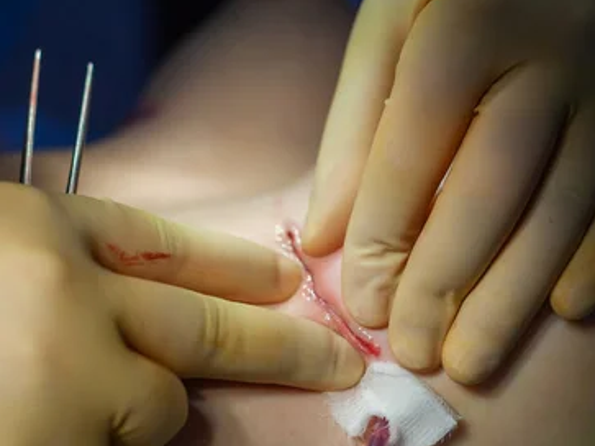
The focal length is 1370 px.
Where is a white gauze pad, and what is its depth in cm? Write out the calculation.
Position in the image: (397, 409)
Endpoints: (327, 394), (446, 436)
Apparent span = sqrt((446 - 327)^2 + (436 - 394)^2) = 126 px
Actual span: about 3.8 cm
Depth = focal length * actual span / apparent span = 1370 * 3.8 / 126 = 41.3 cm
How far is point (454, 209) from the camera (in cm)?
41.4
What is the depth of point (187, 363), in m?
0.398
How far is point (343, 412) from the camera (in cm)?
41.9
